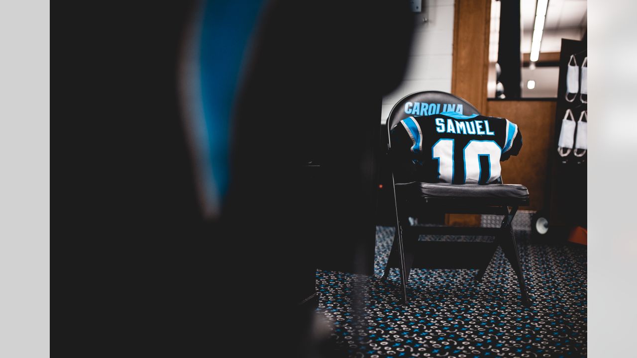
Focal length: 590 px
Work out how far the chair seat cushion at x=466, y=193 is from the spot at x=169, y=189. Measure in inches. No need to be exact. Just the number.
41
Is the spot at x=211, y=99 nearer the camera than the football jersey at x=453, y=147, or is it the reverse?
spot at x=211, y=99
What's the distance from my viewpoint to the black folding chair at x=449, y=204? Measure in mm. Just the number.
2021
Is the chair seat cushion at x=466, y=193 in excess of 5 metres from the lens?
no
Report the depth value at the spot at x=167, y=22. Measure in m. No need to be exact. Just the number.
1.36
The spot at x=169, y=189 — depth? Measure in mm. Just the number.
1387
